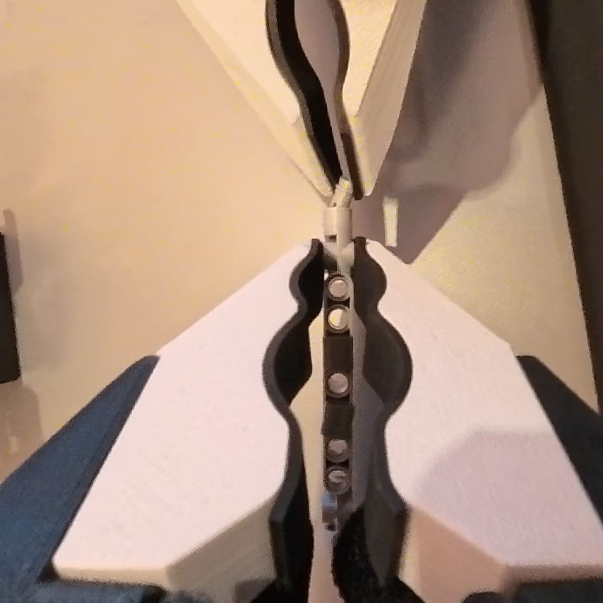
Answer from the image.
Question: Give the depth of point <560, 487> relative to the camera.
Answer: approx. 70 millimetres

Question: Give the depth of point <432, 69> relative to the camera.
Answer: approx. 184 millimetres

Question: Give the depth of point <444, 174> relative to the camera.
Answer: approx. 179 millimetres

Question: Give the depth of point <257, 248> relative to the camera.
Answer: approx. 193 millimetres

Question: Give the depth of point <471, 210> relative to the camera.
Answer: approx. 175 millimetres

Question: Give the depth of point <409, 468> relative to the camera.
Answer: approx. 74 millimetres

